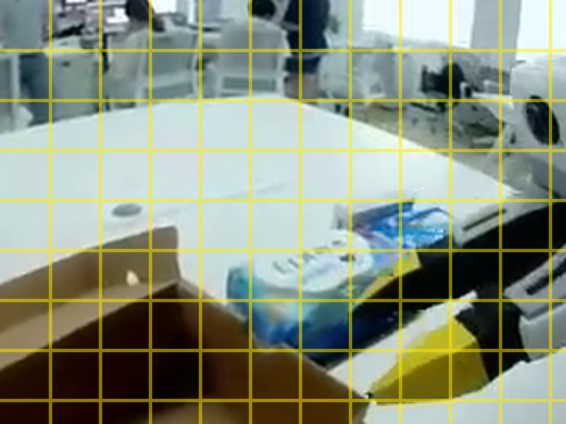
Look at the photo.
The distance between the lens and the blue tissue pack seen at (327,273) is 0.36 m.
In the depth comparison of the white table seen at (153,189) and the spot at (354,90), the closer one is the white table seen at (153,189).
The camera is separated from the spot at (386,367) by 0.35 m.
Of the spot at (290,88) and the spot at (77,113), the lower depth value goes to the spot at (77,113).
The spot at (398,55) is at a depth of 4.37 m.
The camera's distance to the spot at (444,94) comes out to 4.57 m.
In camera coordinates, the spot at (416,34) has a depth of 5.22 m.
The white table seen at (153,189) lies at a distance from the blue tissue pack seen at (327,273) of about 0.37 m.
